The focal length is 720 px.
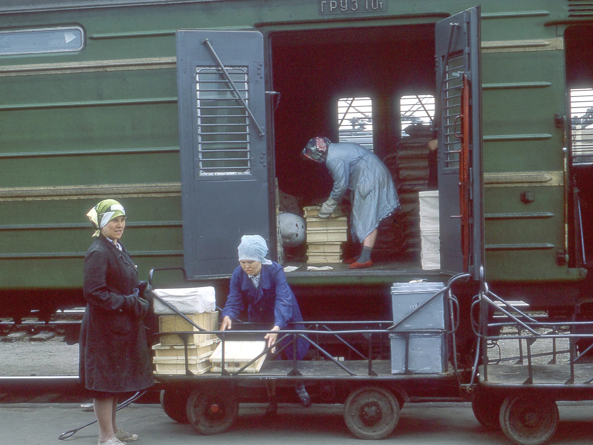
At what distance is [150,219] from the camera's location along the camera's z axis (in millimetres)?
5560

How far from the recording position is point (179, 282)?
216 inches

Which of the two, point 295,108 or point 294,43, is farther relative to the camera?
point 295,108

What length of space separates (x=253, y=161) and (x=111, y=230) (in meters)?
1.36

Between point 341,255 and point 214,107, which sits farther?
point 341,255

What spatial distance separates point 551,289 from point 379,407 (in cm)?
167

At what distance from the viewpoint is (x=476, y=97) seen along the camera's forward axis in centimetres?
477

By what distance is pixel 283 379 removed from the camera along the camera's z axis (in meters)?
4.68

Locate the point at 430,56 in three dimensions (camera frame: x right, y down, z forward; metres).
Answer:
(1.55, -1.91, 8.29)

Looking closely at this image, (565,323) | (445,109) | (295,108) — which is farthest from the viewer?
(295,108)

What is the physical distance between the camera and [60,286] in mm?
5644

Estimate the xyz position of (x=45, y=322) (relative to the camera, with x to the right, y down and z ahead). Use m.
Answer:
(-2.25, 0.90, 6.47)

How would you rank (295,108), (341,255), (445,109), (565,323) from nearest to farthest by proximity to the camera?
(565,323) → (445,109) → (341,255) → (295,108)

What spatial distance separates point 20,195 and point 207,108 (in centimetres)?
169

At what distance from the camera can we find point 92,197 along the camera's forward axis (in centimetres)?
563

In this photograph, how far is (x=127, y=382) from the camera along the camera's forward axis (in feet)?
14.6

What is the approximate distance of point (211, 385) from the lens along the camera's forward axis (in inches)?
190

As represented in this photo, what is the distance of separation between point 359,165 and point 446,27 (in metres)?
1.66

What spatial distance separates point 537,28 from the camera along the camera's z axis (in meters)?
5.25

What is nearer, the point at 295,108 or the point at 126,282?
the point at 126,282

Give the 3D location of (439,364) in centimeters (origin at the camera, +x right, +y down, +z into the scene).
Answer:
(90, 90, 455)

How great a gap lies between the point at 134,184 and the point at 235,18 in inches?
58.4

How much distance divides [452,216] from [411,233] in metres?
1.83
